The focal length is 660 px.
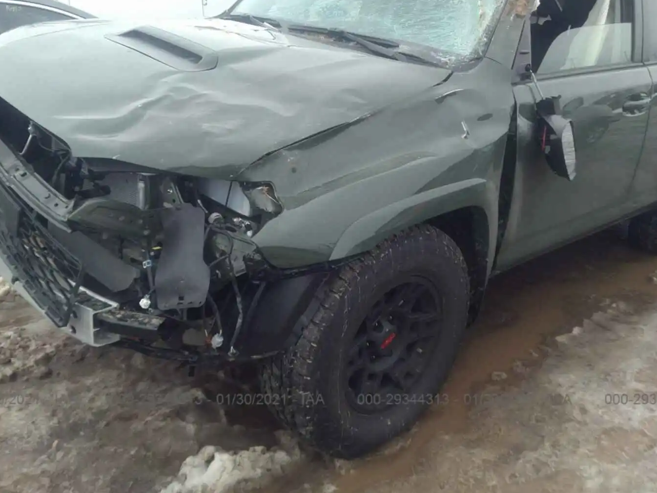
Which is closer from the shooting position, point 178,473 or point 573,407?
point 178,473

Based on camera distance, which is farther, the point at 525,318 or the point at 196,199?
the point at 525,318

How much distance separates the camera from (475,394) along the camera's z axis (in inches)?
120

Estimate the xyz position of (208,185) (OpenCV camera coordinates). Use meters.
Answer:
(-0.38, -0.19, 2.08)

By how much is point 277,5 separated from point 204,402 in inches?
77.9

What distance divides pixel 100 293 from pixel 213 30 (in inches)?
49.3

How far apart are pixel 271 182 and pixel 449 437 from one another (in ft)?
4.72

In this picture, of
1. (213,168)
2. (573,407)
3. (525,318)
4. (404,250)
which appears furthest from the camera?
(525,318)

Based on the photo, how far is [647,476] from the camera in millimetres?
2589

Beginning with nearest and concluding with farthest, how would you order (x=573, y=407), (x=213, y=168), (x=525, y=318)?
(x=213, y=168)
(x=573, y=407)
(x=525, y=318)

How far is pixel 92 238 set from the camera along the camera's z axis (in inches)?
82.1

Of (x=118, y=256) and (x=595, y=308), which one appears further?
(x=595, y=308)

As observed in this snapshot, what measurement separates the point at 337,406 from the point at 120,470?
83cm

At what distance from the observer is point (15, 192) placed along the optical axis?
2.27m

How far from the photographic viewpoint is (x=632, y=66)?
333 centimetres

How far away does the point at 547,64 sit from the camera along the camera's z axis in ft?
9.37

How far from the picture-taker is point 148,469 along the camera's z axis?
2.47m

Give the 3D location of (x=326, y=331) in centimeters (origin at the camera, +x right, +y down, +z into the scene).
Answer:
(0, 28, 219)

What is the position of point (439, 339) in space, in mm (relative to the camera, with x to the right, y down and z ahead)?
(455, 380, 2710)

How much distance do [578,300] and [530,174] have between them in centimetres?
149

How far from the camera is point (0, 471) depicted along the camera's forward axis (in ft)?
8.02

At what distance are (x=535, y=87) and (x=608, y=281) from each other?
2006mm

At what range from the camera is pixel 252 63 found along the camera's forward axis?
233 centimetres
